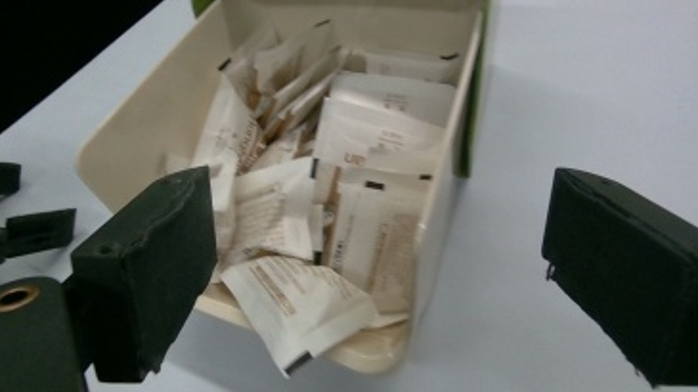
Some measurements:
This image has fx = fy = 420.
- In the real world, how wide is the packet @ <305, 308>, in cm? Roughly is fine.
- About 4 cm.
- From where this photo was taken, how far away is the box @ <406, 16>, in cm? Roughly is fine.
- About 20 cm.
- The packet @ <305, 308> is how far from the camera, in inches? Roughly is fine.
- About 6 in.
